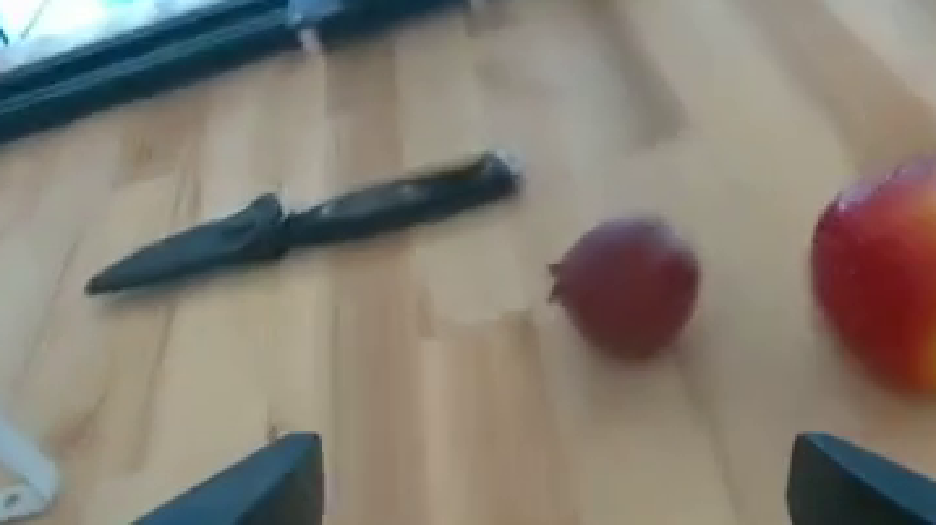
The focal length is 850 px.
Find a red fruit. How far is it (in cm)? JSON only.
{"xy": [626, 275], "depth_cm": 26.5}
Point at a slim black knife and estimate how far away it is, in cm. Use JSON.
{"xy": [247, 238], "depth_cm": 38.2}
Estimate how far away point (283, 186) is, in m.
0.429
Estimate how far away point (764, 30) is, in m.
0.415
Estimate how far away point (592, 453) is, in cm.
26.8
